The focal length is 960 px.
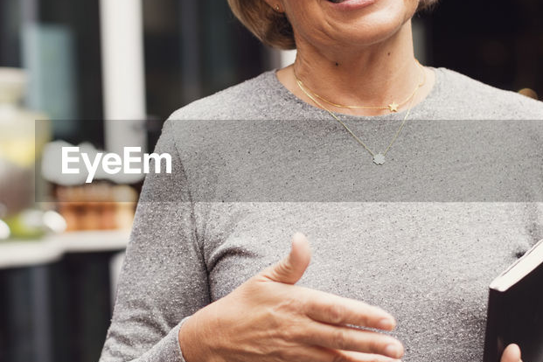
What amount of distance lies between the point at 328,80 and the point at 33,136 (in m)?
1.43

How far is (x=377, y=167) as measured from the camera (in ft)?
3.26

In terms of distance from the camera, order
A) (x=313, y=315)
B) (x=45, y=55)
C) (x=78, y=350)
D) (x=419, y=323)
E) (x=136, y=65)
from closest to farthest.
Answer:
(x=313, y=315) < (x=419, y=323) < (x=136, y=65) < (x=78, y=350) < (x=45, y=55)

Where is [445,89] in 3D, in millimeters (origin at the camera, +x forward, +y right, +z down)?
(1059, 188, -99)

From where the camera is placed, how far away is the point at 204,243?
38.8 inches

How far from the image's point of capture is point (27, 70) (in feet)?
10.6

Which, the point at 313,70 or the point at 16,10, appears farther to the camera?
the point at 16,10

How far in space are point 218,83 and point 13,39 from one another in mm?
729

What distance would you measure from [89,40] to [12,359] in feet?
3.75

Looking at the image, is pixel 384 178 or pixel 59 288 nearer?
pixel 384 178

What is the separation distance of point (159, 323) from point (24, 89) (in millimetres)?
2211

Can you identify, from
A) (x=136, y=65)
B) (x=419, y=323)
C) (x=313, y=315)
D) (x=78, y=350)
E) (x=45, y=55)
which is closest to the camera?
(x=313, y=315)

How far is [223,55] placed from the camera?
11.1ft

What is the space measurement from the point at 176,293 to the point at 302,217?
0.15 metres

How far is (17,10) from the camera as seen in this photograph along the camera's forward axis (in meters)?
3.27

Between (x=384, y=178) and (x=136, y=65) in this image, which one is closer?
(x=384, y=178)

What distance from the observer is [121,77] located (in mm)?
2104

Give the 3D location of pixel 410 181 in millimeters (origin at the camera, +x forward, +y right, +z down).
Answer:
(988, 140, 0)

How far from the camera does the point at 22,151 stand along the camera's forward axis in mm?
2232

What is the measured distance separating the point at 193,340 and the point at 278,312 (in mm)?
110

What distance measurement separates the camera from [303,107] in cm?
103

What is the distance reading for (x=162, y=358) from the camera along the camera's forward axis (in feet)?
2.90

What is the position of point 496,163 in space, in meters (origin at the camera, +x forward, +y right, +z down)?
(1.01, 0.23, -0.02)
